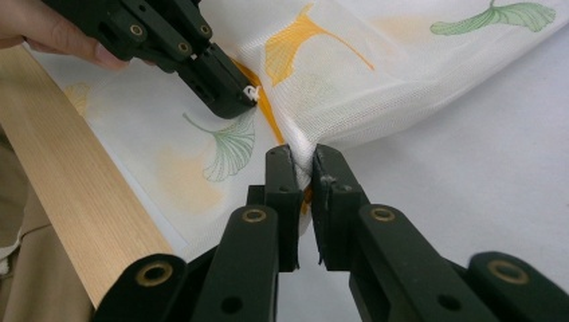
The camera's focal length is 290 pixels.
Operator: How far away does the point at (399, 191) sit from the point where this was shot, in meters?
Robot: 0.152 meters
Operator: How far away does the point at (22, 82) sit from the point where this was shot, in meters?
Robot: 0.269 meters
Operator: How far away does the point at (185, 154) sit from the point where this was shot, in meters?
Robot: 0.187 meters
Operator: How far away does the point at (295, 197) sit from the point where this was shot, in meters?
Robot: 0.077 meters
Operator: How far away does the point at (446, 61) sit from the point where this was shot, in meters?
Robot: 0.162 meters
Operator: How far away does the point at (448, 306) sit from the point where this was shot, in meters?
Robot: 0.048 meters
